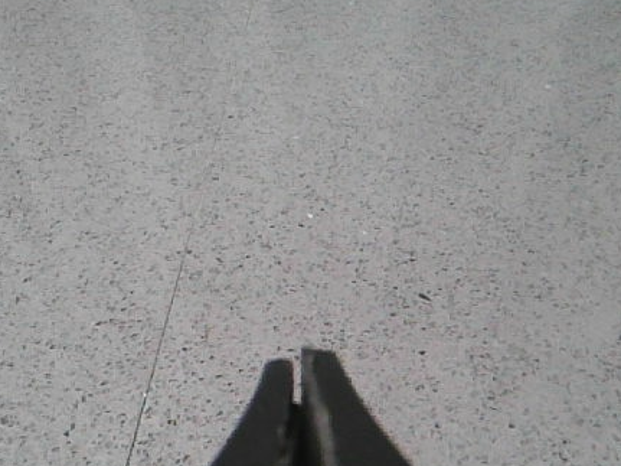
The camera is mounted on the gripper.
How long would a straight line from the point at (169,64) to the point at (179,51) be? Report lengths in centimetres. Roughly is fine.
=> Approx. 2 cm
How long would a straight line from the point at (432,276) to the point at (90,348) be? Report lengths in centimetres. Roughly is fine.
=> Approx. 17 cm
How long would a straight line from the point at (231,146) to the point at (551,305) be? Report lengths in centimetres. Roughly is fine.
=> Approx. 21 cm
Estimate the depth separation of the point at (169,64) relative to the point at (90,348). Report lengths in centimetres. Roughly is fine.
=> Approx. 18 cm
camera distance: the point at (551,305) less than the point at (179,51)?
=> Yes
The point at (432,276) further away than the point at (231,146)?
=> No
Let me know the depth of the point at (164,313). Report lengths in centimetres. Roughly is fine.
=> Approx. 34 cm
